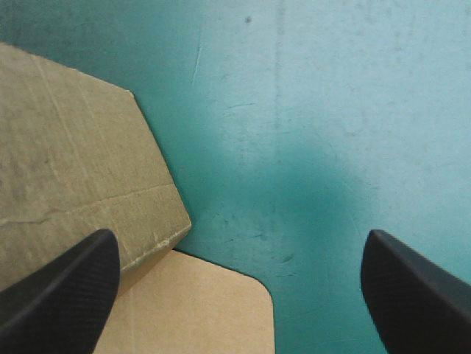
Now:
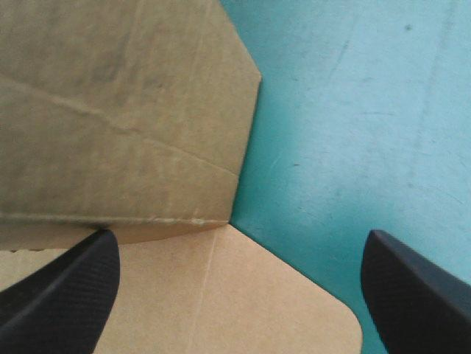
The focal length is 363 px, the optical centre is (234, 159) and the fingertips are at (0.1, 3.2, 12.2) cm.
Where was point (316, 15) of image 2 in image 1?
[164, 22]
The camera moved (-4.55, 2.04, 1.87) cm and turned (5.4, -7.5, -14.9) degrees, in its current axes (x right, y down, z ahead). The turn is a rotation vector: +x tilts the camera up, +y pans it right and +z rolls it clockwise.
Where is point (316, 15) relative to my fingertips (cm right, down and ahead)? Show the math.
Match in image 1: (164, 22)
Lens distortion: small
With the camera's turn undone = (164, 22) rotated by (-5.4, 7.5, 14.9) degrees = (245, 54)
Parallax in x = 245 - 316 = -71 px
Pixels from centre = 245 - 234 = 11 px
Depth = (focal length * move right - pixels from centre * move ahead) / parallax = (363 * (-4.55) - 11 * 1.87) / (-71) = (-1651.65 - 20.57) / (-71) = -1672.22 / (-71) = 23.6 cm
Right of the camera = (x - centre x) * depth / focal length = (316 - 234) * 23.6 / 363 = 5.3 cm
Down from the camera = (y - centre y) * depth / focal length = (15 - 159) * 23.6 / 363 = -9.4 cm
Offset = (right, down, depth) - fingertips = (5.3, -9.4, 23.6) - (0.1, 3.2, 12.2) = (5.2, -12.6, 11.4) cm
Between the fingers? no
